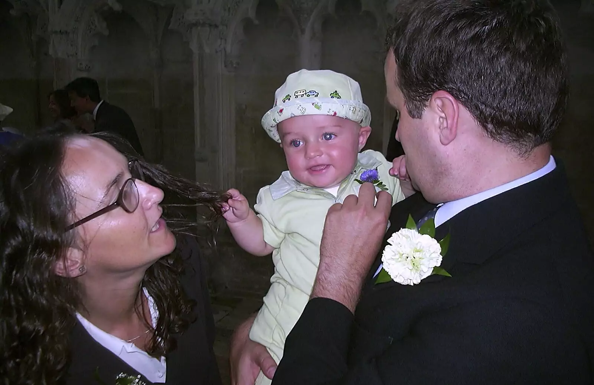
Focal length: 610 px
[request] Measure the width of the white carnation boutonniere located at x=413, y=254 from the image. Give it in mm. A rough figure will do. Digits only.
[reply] 66
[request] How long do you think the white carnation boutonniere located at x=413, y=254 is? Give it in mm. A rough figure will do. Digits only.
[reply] 107
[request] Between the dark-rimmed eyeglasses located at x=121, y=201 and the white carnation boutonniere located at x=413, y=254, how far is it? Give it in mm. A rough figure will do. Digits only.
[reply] 394
